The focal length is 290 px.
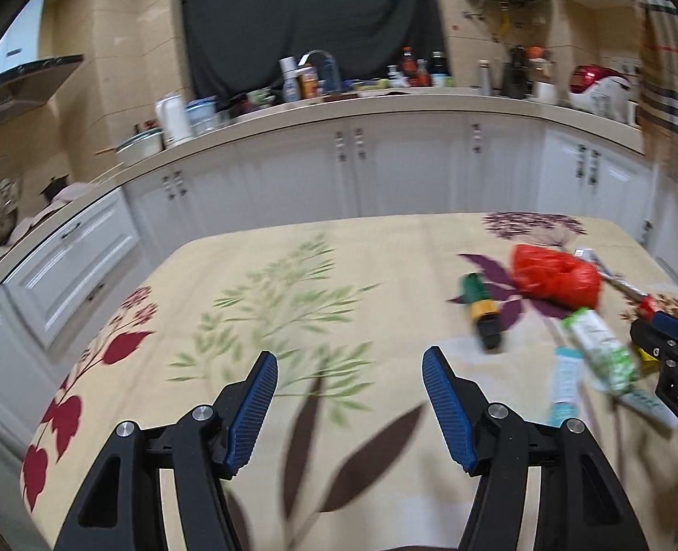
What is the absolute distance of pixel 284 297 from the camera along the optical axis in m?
0.286

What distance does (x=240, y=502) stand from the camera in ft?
0.403

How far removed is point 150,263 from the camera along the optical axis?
1.316 metres

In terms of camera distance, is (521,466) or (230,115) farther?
(230,115)

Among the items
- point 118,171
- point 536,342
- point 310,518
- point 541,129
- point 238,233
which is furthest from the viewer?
point 118,171

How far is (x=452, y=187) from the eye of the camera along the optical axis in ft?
3.366

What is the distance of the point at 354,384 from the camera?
189 millimetres

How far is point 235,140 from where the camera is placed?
968 millimetres

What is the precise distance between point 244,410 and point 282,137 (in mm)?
1058

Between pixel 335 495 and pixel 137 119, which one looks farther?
pixel 137 119

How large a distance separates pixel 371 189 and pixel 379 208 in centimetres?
8.7

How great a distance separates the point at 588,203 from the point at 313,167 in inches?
39.41

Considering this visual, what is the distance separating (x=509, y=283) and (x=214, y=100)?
5.505 ft

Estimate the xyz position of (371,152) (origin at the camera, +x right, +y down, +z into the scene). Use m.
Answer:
(0.118, -0.453, 0.975)

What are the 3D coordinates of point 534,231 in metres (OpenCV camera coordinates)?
(0.259, -0.061, 0.312)

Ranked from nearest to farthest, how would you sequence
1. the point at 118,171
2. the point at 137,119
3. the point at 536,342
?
the point at 536,342, the point at 118,171, the point at 137,119

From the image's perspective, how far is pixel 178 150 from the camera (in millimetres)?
977

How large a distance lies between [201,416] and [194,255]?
41.1 centimetres

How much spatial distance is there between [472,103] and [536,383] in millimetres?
1005

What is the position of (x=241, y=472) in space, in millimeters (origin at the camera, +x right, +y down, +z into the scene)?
(-63, 123, 141)

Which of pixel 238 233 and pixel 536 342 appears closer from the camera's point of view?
pixel 536 342

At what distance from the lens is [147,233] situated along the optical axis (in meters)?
1.212

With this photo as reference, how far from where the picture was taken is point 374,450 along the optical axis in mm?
146
